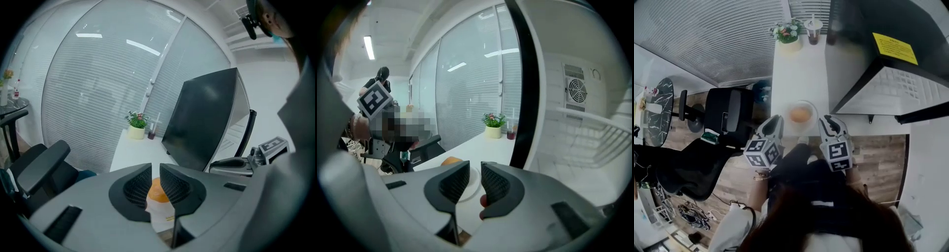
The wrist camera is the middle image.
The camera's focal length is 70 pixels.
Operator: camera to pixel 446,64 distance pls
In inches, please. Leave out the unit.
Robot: 34.3
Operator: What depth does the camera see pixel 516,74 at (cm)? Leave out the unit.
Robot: 45.4
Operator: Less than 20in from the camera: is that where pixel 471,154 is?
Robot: Yes.
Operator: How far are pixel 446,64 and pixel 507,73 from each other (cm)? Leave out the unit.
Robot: 91.5
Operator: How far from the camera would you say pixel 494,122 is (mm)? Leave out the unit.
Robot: 506
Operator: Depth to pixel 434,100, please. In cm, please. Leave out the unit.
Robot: 120.0
